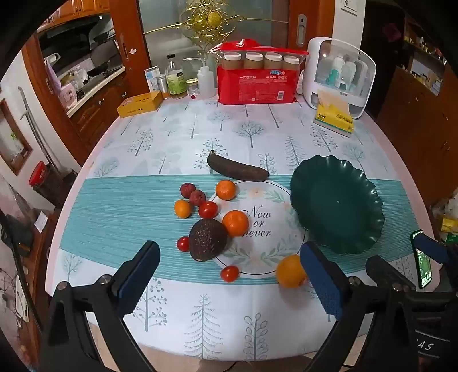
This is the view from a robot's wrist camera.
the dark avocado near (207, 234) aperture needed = 5.8 cm
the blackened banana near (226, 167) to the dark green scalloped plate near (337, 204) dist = 24.9 cm
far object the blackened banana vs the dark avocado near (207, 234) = the blackened banana
